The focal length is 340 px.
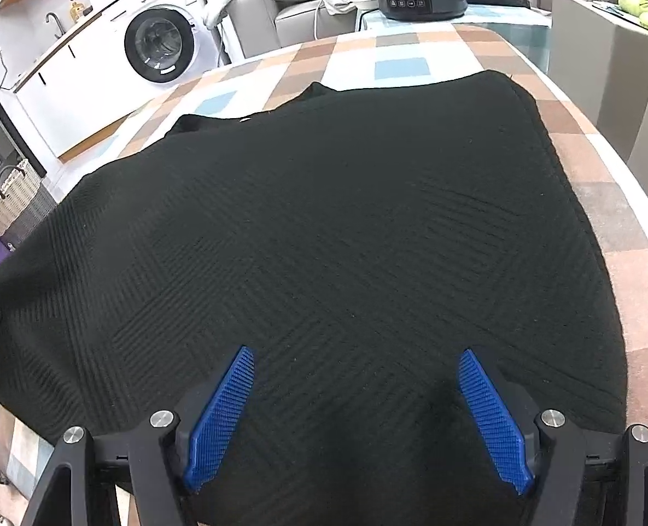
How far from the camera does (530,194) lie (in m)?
0.17

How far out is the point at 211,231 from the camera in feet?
0.67

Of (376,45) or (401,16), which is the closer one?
(376,45)

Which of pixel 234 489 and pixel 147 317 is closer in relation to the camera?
pixel 234 489

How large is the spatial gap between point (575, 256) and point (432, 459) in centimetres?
12.2

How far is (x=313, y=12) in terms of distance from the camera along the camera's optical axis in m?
1.29

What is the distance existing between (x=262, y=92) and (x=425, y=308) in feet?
1.27

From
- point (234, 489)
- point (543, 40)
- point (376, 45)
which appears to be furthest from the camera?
point (543, 40)

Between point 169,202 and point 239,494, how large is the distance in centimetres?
20.2

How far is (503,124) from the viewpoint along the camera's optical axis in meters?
0.21

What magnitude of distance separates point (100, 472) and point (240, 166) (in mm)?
218

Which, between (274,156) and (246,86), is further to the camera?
(246,86)

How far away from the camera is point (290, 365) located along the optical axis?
5.65 inches

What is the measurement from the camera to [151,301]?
179 millimetres

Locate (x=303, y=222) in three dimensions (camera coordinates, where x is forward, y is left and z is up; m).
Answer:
(0.191, 0.012, 0.023)

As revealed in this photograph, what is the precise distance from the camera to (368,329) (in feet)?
0.47

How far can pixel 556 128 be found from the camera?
0.23m

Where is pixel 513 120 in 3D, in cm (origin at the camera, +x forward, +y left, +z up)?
(21.1, -14.4, 11.1)

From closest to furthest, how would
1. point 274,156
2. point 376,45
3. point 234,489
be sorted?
point 234,489
point 274,156
point 376,45

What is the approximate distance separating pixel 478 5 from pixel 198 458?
137.9 centimetres

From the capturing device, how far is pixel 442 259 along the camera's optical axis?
15.4 centimetres

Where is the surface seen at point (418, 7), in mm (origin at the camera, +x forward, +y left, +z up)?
(724, -253, 735)

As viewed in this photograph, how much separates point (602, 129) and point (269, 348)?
795mm
